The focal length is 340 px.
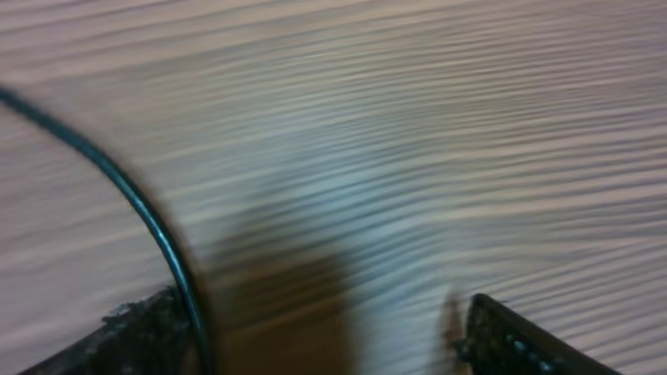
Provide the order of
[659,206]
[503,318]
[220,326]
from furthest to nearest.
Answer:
[659,206] > [220,326] > [503,318]

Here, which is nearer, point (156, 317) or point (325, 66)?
point (156, 317)

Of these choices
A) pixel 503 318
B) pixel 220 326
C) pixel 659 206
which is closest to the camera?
pixel 503 318

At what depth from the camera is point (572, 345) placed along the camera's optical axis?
0.344ft

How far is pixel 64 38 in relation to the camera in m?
0.12

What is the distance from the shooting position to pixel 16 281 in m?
0.10

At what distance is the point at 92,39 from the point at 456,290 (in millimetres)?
149

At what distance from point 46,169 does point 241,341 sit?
0.264ft

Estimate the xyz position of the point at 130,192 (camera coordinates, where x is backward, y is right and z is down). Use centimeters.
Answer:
(-10.3, -6.1, 0.2)

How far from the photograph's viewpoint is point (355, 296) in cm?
10.3

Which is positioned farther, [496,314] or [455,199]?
[455,199]

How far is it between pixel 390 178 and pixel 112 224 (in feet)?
0.29

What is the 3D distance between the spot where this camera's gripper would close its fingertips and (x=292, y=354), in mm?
18

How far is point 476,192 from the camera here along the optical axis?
0.12 metres

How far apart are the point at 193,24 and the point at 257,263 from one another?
0.09 meters

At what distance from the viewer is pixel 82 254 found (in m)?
0.10

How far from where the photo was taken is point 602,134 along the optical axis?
0.12m

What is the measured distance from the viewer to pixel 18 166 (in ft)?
0.34

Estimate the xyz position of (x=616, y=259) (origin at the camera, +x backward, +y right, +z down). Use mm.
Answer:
(-113, 97, 25)

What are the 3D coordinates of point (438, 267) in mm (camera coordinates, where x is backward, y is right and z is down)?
(-107, 34, 26)

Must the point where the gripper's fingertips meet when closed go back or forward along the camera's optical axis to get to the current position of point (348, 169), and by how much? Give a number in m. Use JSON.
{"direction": "forward", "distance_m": 0.018}

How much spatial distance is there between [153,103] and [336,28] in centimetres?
7.0

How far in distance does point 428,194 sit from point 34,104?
5.22 inches

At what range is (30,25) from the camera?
0.12 meters

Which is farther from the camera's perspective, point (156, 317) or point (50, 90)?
point (50, 90)

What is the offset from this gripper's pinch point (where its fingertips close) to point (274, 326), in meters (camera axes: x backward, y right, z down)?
(-0.004, -0.016, 0.006)

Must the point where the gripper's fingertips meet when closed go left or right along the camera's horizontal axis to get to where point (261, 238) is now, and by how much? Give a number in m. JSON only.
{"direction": "left", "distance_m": 0.021}
